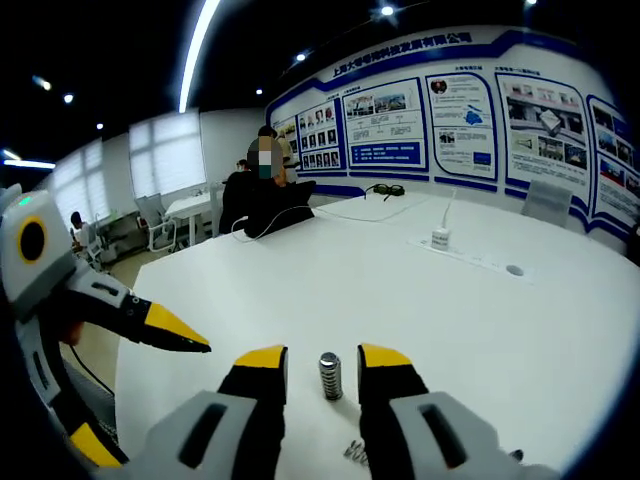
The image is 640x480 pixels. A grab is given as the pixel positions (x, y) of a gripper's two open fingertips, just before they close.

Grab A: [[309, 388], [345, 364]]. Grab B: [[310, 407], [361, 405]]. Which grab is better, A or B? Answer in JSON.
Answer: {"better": "A", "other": "misses"}

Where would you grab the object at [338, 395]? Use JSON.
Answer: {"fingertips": [[308, 383], [355, 377]]}

